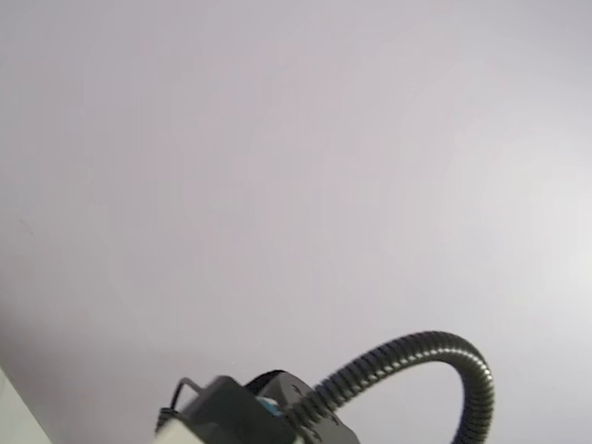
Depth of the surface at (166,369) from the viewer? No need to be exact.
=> 66 cm
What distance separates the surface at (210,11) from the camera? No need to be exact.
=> 61 cm
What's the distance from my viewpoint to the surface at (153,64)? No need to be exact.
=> 61 cm
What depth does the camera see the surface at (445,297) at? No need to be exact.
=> 69 cm
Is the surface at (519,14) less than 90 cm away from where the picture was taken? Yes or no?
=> yes
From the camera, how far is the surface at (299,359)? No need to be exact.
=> 68 cm
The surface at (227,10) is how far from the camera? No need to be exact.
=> 62 cm
